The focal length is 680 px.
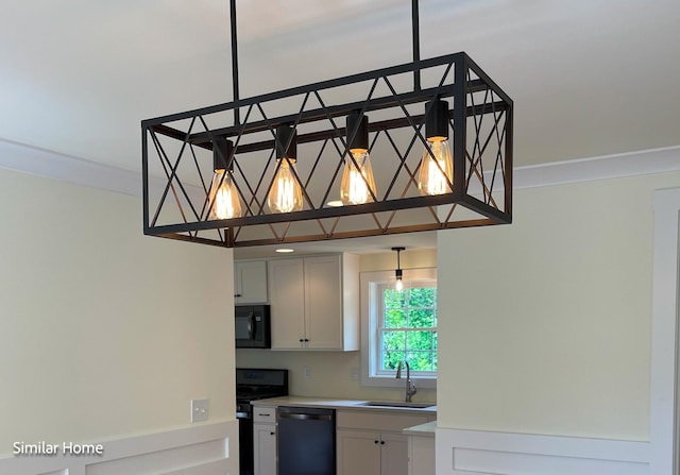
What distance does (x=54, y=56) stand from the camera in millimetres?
1774

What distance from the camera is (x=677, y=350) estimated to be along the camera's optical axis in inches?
113

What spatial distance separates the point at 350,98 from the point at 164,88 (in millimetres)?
585

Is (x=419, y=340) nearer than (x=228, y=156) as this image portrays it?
No

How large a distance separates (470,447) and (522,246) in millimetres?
1015

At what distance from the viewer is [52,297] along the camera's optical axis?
2805mm

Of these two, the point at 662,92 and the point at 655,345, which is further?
the point at 655,345

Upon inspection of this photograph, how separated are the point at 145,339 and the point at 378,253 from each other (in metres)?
3.39

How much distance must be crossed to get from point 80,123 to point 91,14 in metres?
0.97

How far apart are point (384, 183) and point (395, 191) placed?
37 centimetres

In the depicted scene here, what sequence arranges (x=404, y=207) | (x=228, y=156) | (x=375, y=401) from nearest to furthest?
1. (x=404, y=207)
2. (x=228, y=156)
3. (x=375, y=401)

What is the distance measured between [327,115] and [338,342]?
16.6ft

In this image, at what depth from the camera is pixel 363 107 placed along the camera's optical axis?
123 cm

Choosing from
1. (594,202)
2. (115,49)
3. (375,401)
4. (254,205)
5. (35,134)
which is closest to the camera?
(115,49)

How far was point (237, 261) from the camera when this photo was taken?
22.2 ft

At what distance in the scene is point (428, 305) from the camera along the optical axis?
244 inches

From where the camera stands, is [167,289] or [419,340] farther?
[419,340]

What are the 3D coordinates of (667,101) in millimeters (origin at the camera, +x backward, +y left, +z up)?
(-2209, -1070, 444)

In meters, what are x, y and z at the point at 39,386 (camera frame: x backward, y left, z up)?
(-2.72, 1.21, -0.60)

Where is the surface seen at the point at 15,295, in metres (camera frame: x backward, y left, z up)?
(-2.66, 1.28, -0.23)

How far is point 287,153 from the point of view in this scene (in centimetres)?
133

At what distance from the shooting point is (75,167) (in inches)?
115

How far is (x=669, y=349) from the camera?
288 centimetres
